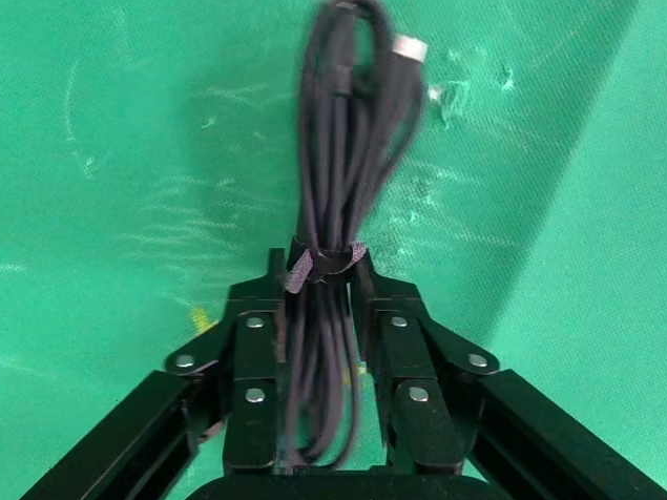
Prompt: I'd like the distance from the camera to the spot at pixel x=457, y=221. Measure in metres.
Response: 0.174 metres

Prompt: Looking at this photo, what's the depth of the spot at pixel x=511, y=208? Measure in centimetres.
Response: 17.4 centimetres

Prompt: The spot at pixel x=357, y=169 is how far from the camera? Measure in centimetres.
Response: 14.7 centimetres

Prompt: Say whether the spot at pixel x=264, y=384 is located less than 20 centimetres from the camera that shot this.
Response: yep

